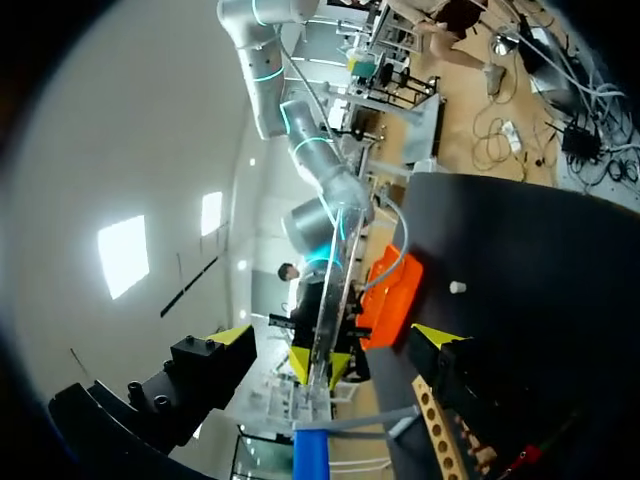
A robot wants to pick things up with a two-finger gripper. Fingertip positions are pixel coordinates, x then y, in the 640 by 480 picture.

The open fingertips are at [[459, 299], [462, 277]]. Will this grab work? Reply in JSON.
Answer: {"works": true}

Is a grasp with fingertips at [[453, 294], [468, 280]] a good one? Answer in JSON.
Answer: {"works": true}

